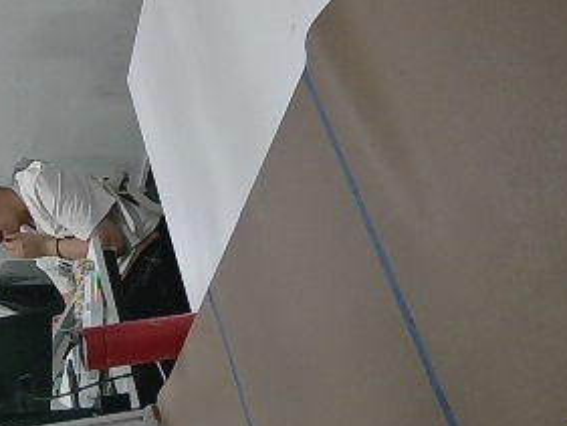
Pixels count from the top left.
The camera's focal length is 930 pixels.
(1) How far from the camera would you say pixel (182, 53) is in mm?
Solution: 1502 mm.
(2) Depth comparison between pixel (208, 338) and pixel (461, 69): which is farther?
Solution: Pixel (208, 338).
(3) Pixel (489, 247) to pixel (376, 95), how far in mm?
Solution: 172 mm.
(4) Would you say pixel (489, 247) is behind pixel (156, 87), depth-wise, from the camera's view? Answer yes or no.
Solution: No.
